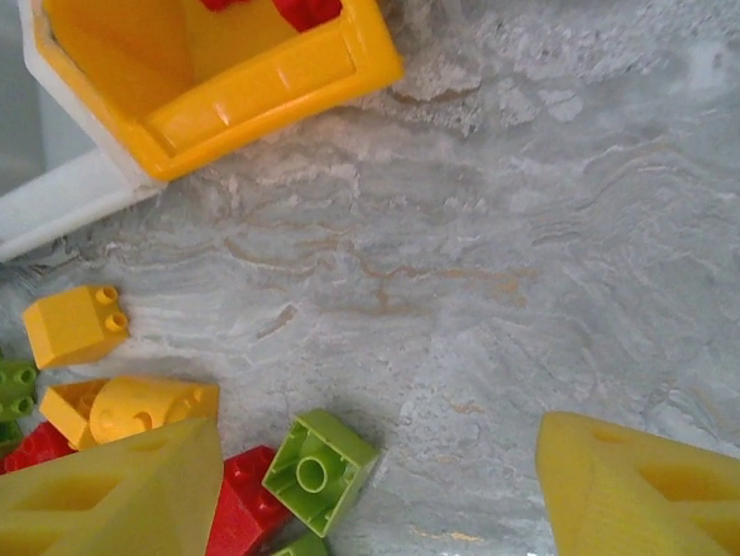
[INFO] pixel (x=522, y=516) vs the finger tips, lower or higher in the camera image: lower
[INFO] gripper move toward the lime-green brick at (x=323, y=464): left by 2 centimeters, down by 8 centimeters and forward by 6 centimeters
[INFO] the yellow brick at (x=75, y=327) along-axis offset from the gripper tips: 13 centimeters
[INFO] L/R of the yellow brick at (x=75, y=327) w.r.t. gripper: left
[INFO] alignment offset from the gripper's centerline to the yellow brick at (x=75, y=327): left by 15 centimeters and down by 6 centimeters
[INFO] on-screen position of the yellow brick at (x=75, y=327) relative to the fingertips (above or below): above
